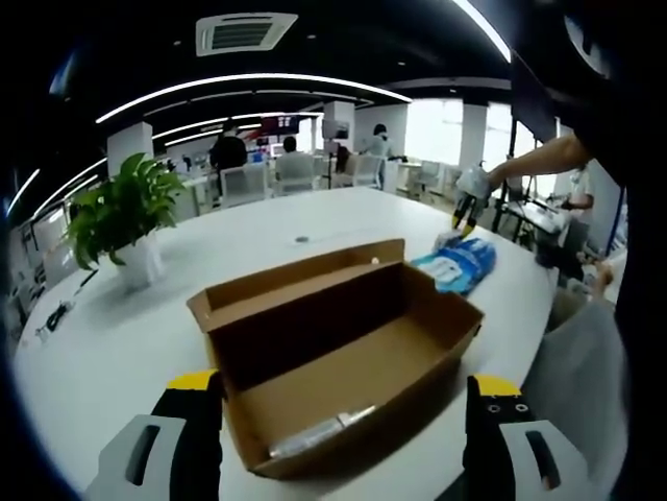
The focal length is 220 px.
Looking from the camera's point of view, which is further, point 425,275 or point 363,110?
point 363,110

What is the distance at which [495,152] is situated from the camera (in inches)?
122.56

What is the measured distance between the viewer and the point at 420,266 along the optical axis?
424mm

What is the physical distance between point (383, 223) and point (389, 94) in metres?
4.977

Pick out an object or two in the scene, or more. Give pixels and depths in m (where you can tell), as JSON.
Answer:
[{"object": "white table", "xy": [125, 334]}, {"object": "shoe box", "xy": [339, 355], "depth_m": 0.289}]

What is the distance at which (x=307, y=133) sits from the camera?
5.721m

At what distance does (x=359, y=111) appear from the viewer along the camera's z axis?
5.225 m

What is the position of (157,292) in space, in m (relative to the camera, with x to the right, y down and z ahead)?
(-0.446, 0.046, 0.381)

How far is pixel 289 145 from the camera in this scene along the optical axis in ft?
7.477

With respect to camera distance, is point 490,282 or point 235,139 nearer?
point 490,282

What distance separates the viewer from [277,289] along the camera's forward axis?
38.5 centimetres

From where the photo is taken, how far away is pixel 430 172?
390.3 centimetres

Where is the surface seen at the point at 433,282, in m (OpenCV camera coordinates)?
(0.124, 0.013, 0.293)

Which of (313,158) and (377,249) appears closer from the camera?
(377,249)

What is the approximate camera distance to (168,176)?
40.8 cm

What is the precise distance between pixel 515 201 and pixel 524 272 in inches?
22.69

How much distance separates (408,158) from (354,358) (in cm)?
547.0

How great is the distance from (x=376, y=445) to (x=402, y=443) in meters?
0.029
